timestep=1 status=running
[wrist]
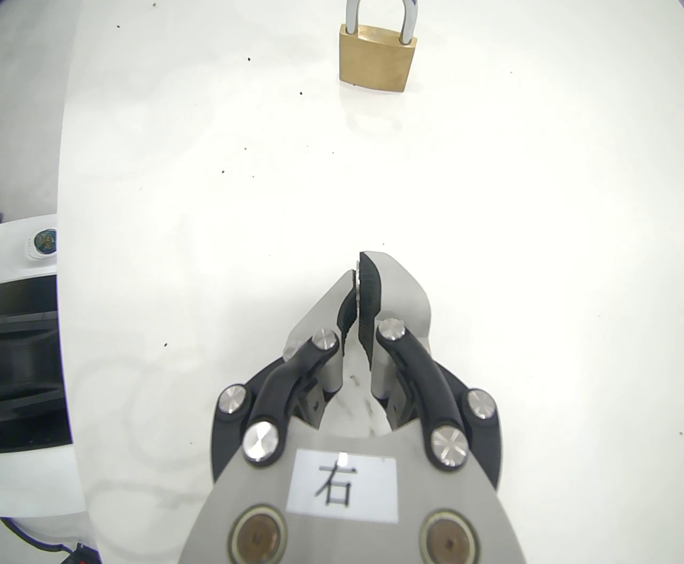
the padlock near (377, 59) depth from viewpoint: 6 inches
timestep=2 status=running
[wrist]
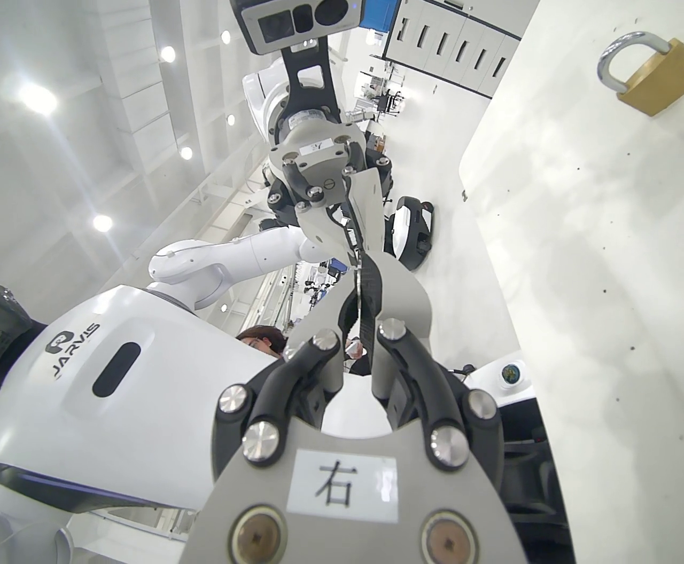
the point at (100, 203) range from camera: 119 inches
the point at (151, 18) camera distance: 105 inches
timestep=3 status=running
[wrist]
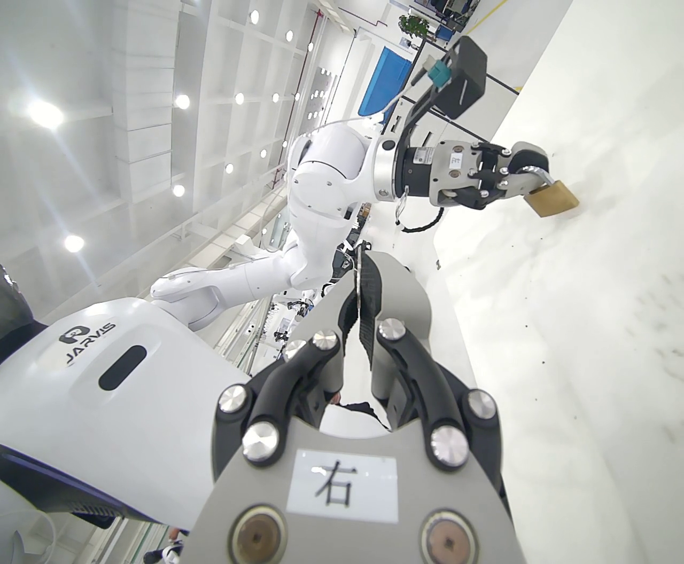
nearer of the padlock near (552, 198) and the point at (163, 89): The padlock near (552, 198)
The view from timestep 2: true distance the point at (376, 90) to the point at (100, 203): 177 inches
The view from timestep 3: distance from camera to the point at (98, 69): 93 inches
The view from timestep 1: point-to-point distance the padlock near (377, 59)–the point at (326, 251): 5 inches
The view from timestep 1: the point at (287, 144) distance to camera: 6 inches
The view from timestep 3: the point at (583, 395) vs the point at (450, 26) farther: The point at (450, 26)
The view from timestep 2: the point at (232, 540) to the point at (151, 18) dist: 184 inches
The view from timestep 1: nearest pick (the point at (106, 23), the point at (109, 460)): The point at (109, 460)
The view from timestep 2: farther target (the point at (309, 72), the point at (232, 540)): The point at (309, 72)
